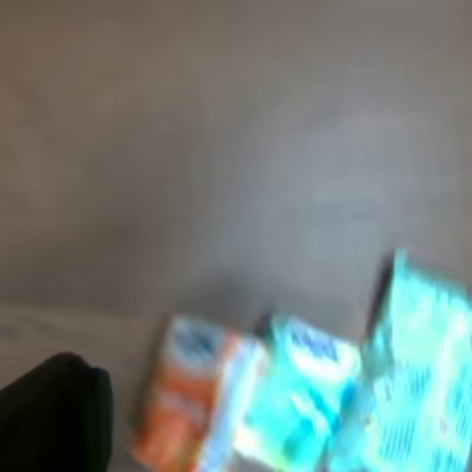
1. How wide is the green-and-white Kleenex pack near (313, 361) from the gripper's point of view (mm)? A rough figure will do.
45 mm
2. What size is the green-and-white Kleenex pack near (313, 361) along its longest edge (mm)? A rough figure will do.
72 mm
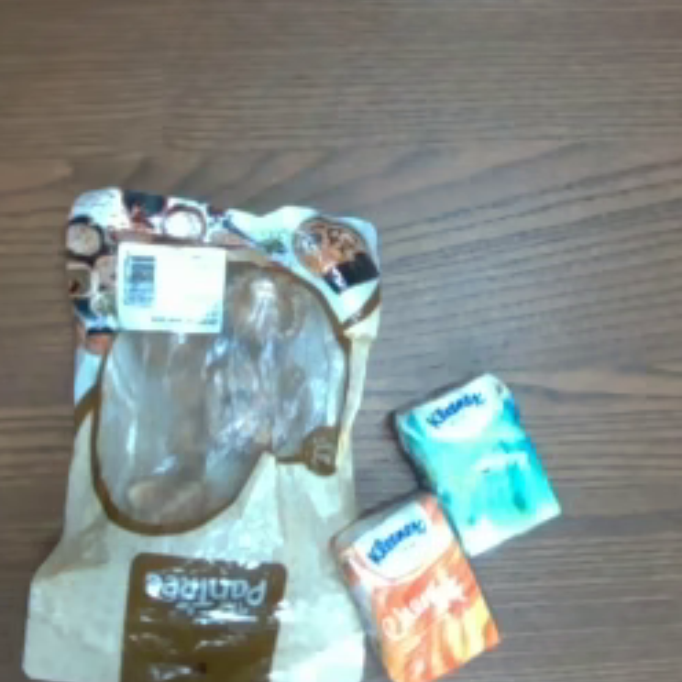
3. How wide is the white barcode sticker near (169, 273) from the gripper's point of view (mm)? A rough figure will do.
47 mm
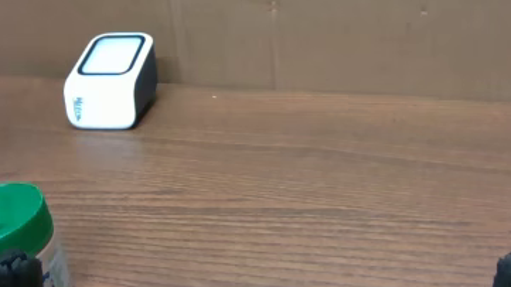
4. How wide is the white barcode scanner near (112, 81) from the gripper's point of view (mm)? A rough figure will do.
109 mm
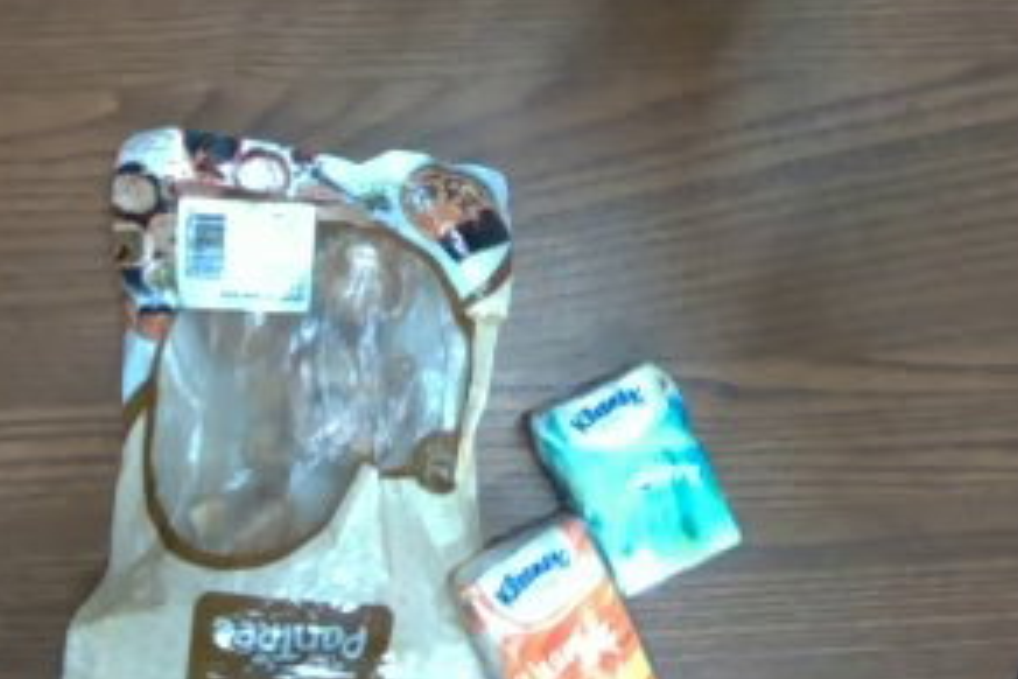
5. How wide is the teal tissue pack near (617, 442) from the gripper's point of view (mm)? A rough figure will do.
54 mm
